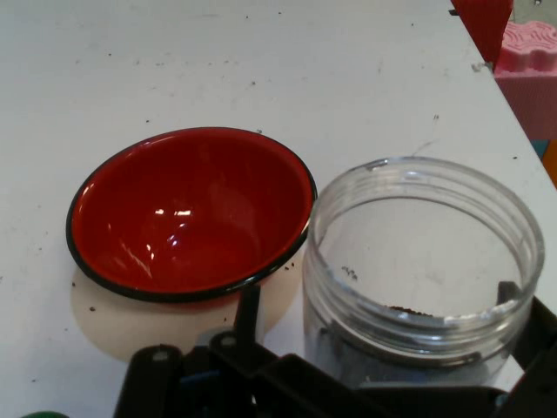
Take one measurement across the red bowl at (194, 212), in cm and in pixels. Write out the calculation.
Real size ≈ 15.1 cm
Edge pixels: (67, 242), (314, 187)
Apparent size = √((314 − 67)² + (242 − 187)²) = 253 px
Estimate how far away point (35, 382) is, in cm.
31.2
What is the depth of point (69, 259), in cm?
37.8
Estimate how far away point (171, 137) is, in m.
0.377
